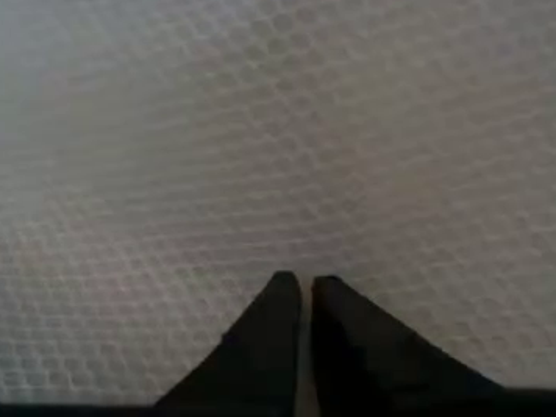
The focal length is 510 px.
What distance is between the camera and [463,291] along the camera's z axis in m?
0.11

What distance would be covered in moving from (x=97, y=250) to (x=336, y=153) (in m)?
0.06

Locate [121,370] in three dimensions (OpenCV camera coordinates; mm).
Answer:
(-33, 35, 105)

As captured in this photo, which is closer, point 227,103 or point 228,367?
point 228,367

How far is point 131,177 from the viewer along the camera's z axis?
0.12 m

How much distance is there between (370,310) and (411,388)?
0.02 m

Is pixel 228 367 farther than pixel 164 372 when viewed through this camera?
No

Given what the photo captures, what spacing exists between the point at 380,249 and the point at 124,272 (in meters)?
0.06

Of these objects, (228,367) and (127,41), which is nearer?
(228,367)

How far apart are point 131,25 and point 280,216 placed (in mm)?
61

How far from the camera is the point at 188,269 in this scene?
11.5 cm

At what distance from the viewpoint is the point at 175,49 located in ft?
0.40

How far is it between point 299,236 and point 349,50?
0.04 meters

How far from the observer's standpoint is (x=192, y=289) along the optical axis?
0.11 metres

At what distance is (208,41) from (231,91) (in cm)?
1.4

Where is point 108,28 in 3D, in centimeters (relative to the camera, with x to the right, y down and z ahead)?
(-4.3, -4.6, 12.6)

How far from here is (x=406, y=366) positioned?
0.212 feet

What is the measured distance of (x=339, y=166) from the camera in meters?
0.12

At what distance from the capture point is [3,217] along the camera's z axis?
12.3cm

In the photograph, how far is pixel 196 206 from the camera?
119 mm

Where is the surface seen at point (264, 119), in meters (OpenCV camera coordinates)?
(-0.003, -0.021, 0.118)
